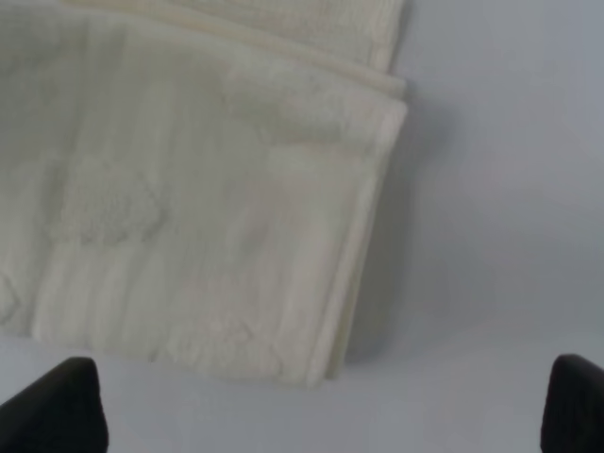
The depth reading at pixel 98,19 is 190 mm.
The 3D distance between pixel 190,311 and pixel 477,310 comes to 111 mm.
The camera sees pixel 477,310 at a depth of 229 mm.
